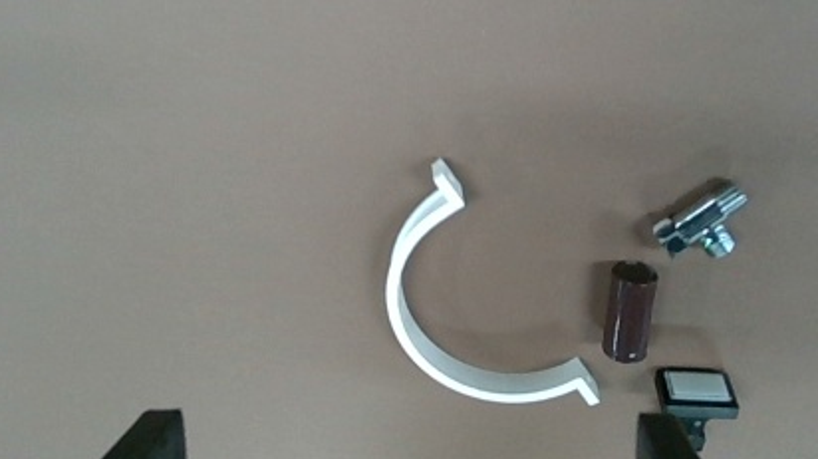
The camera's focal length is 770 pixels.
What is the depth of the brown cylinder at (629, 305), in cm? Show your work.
Actual size: about 6.9 cm
Edge pixels: (622, 362), (636, 262)
Size in the image = sqrt((636 - 622)^2 + (362 - 262)^2) = 101 px
Depth = focal length * actual size / size in the image = 770 * 6.9 / 101 = 52.6 cm
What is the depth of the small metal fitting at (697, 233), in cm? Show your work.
Actual size: about 5.7 cm
Edge pixels: (673, 256), (743, 194)
Size in the image = sqrt((743 - 673)^2 + (256 - 194)^2) = 94 px
Depth = focal length * actual size / size in the image = 770 * 5.7 / 94 = 46.7 cm
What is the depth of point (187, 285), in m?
0.521
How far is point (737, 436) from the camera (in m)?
0.558
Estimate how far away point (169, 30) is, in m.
0.456
